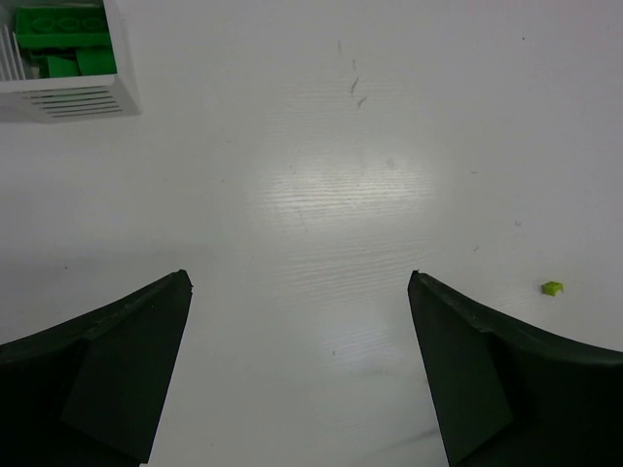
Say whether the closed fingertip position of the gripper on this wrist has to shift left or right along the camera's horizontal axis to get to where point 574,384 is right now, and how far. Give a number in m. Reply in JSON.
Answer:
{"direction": "right", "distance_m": 0.046}

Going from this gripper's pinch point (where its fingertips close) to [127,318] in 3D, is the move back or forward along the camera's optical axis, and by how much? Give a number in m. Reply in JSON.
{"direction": "back", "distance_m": 0.050}

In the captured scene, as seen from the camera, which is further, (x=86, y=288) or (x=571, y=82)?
(x=571, y=82)

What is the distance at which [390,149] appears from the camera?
400mm

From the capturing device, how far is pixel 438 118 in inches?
16.30

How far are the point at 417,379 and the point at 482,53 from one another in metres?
0.375

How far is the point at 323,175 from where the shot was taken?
38.0 cm

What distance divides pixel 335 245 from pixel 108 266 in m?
0.209

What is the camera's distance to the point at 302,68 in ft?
1.199

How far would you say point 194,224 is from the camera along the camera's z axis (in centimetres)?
34.6

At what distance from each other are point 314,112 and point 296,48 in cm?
6.2

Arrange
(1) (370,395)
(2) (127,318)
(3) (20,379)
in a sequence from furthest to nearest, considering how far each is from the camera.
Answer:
(1) (370,395) > (2) (127,318) > (3) (20,379)

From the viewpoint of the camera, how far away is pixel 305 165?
374mm

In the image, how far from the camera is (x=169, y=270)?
0.343 m

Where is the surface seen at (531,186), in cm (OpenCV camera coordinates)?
(26.4, -5.8, 46.1)

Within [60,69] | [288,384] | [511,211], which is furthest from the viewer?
[511,211]

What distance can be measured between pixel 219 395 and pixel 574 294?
1.503 ft

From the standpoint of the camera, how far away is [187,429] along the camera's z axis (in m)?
0.357

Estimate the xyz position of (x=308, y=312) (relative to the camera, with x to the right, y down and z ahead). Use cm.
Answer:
(-0.7, 8.0, 38.5)

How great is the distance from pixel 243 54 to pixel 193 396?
32.1cm

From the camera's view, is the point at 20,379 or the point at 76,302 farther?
the point at 76,302

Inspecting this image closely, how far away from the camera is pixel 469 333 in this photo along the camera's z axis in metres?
0.093

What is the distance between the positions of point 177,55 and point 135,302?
0.292 meters

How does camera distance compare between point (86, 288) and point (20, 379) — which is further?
point (86, 288)

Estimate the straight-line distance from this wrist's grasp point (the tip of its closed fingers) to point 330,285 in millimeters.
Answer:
245

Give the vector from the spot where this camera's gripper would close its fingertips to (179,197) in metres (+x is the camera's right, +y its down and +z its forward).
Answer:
(-0.115, -0.052, 0.192)

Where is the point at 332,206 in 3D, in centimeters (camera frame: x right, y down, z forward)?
(1.7, -2.7, 38.5)
